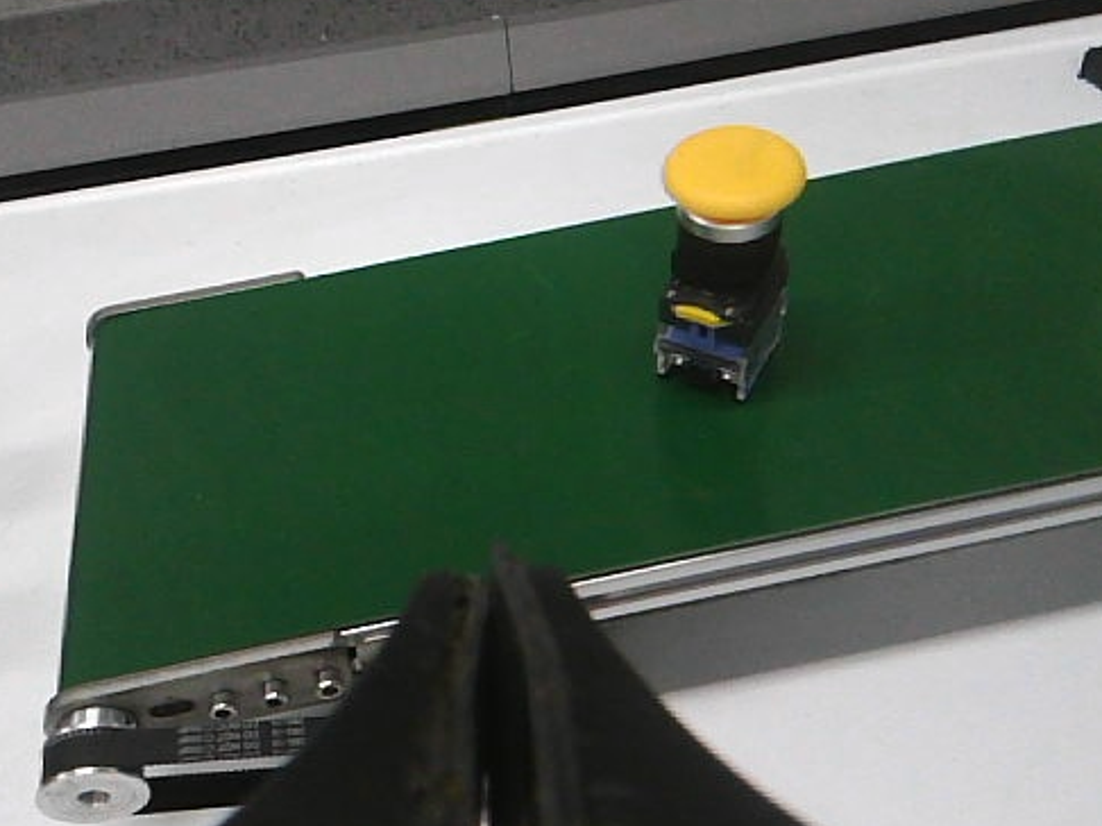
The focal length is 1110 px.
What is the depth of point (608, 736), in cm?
8.2
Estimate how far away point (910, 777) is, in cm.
32.7
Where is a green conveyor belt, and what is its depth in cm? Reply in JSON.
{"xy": [327, 439], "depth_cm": 35.1}
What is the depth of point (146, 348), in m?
0.388
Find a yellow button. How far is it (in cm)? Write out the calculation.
Location: (731, 175)
Edges: (665, 173), (806, 173)
Span in pixels = 806 - 665 = 141 px
Real span ~ 3.6 cm
Distance = focal length * real span / span in pixels = 1110 * 3.6 / 141 = 28.3 cm
